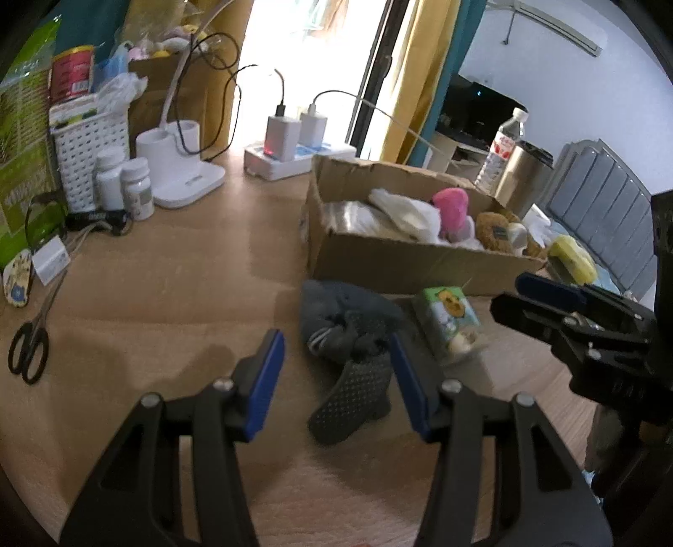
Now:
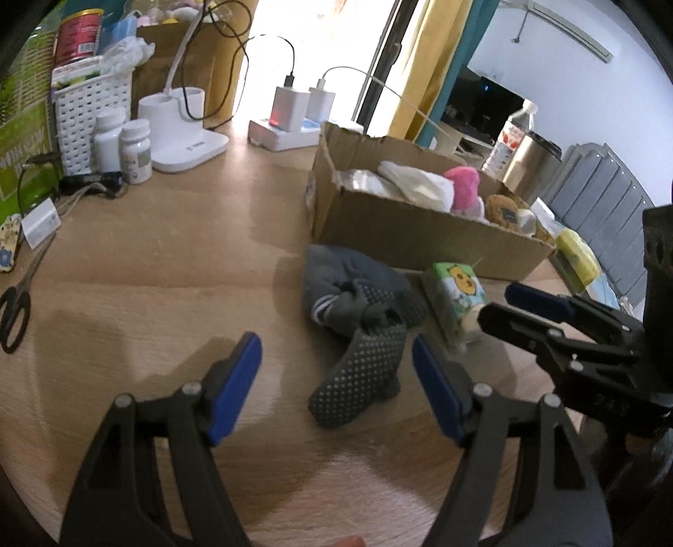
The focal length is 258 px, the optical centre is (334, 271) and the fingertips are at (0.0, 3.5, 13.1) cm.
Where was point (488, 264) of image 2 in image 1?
[478, 283]
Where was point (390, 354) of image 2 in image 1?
[378, 380]
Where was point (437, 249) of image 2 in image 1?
[426, 274]
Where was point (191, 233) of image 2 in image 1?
[195, 271]
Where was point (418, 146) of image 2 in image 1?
[408, 169]
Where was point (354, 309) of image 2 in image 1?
[346, 340]
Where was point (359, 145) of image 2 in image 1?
[349, 175]
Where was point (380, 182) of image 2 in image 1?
[370, 212]
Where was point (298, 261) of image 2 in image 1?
[295, 294]
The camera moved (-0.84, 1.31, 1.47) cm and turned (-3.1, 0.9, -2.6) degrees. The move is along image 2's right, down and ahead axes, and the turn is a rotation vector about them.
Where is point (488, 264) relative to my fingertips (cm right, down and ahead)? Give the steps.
Match in image 1: (478, 283)
Lens distortion: too large to triangulate
Depth by eye ≈ 21.5 cm
Right of the camera ≈ 14.8 cm
Down from the camera ≈ -0.7 cm
From the fingertips = (right, down, depth) − fingertips = (14.8, -0.7, 21.5) − (0.0, 3.5, 13.1) = (14.8, -4.2, 8.4) cm
Between the fingers? no
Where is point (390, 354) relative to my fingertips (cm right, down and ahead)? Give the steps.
Match in image 1: (378, 380)
Lens distortion: small
Without the rotation = (378, 380) rotated by (3.1, -0.9, 2.6) degrees = (368, 365)
Parallax in x = 368 − 390 = -22 px
Pixels from centre = 368 − 334 = 34 px
Depth = (focal length × move right − pixels from centre × move ahead) / parallax = (258 × (-0.84) − 34 × 1.47) / (-22) = (-216.72 − 49.98) / (-22) = -266.7 / (-22) = 12.1 cm
Right of the camera ≈ 2.8 cm
Down from the camera ≈ 4.1 cm
From the fingertips = (right, down, depth) − fingertips = (2.8, 4.1, 12.1) − (0.0, 3.5, 13.1) = (2.8, 0.6, -1.0) cm
Between the fingers? maybe
